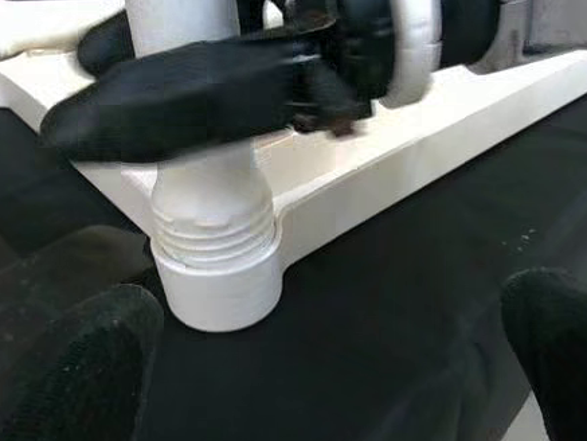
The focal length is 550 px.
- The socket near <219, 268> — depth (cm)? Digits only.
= 20.2
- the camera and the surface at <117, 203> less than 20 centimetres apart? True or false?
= false
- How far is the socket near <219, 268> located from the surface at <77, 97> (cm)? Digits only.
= 8.5
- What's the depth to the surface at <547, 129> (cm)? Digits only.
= 37.6
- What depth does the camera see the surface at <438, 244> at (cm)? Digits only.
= 26.4
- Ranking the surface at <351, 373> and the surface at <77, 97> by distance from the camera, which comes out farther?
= surface at <351, 373>
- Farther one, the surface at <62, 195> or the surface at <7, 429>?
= surface at <62, 195>
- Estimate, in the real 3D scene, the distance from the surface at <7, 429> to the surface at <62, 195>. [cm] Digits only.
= 25.3
